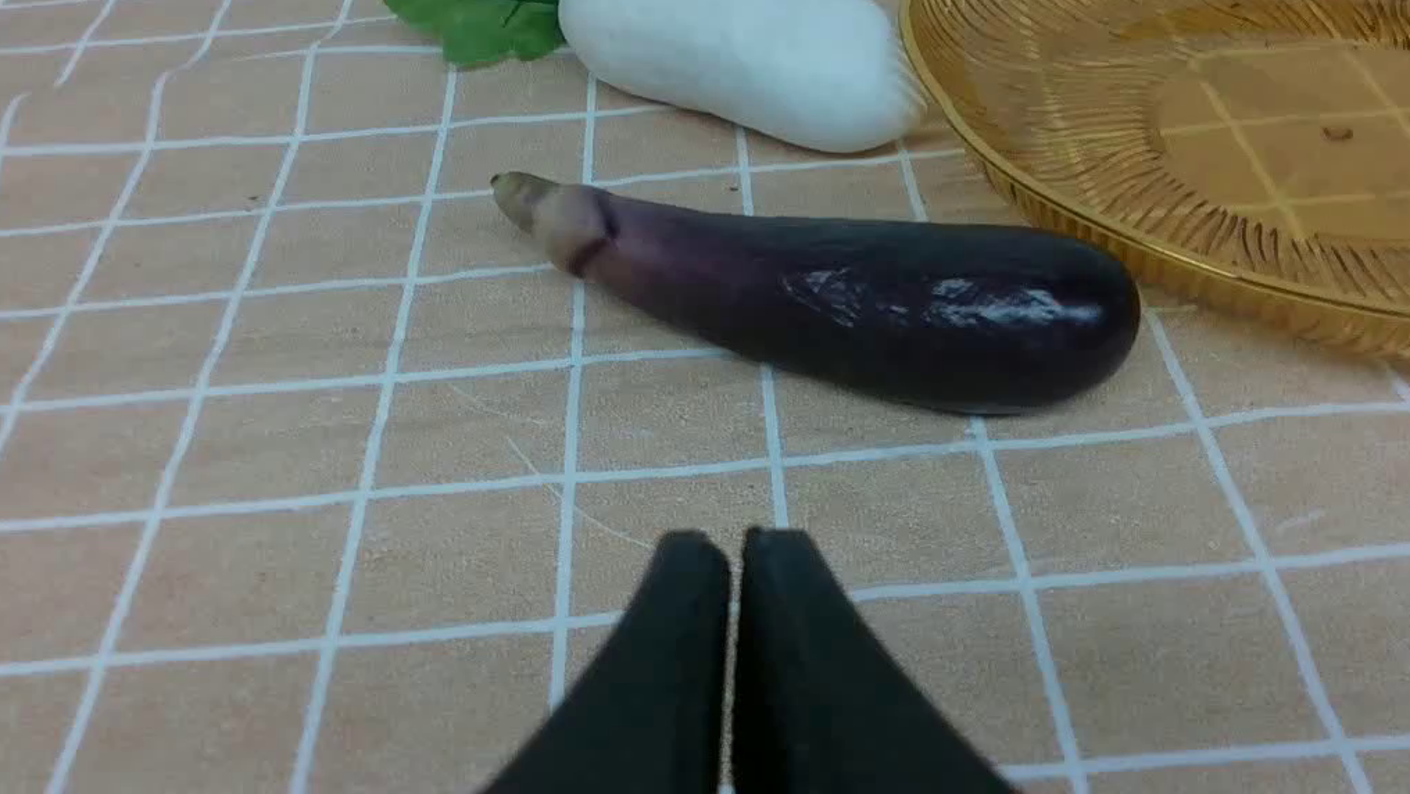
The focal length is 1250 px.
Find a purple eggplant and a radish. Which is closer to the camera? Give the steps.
Purple eggplant: pixel (972, 319), depth ≈ 27.8 cm
Radish: pixel (701, 21), depth ≈ 37.8 cm
Comparison: 27.8 < 37.8
Closer to the camera: purple eggplant
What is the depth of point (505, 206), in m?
0.359
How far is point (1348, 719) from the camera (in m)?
0.237
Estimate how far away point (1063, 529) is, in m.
0.274
